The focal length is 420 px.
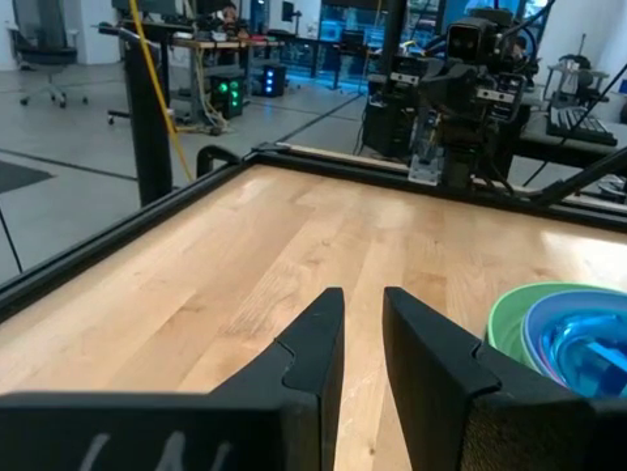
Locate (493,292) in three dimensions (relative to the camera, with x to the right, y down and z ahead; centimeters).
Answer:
(19.8, 6.3, 45.9)

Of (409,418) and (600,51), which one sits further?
(600,51)

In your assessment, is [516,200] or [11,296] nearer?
[11,296]

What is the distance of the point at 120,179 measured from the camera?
314.6cm

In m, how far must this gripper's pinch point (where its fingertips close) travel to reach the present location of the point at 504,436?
0.062

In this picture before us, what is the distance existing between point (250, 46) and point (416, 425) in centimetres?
502.9

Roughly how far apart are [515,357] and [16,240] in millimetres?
2553

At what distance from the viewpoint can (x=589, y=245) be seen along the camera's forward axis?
60.9 centimetres

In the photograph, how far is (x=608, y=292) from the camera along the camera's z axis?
0.376 metres

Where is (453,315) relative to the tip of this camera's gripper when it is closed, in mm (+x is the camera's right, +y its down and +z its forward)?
(125, 59, 303)

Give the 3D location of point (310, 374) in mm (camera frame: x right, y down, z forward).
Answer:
(0, 21, 62)

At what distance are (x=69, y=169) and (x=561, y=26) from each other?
198.22 inches

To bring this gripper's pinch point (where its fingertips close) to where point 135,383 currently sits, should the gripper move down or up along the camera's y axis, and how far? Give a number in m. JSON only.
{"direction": "down", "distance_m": 0.084}

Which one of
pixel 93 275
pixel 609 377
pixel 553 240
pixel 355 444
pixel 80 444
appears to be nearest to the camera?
pixel 80 444

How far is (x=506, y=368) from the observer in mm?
64

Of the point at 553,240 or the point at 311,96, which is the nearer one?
the point at 553,240

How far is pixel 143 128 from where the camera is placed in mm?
1597

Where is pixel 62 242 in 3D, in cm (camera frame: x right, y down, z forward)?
(-132.1, 3.8, 224.3)

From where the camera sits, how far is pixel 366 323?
38.7 centimetres

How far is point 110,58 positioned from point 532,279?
266.68 inches

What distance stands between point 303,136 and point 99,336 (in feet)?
13.301

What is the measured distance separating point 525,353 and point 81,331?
1.114 ft

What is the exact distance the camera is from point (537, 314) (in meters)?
0.347

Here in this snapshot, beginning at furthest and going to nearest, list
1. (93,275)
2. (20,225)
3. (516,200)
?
(20,225) > (516,200) > (93,275)

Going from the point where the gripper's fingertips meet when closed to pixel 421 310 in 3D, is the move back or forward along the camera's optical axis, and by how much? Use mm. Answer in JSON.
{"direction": "back", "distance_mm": 20}

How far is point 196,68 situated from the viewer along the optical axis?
4.312m

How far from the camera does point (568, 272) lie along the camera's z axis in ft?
1.713
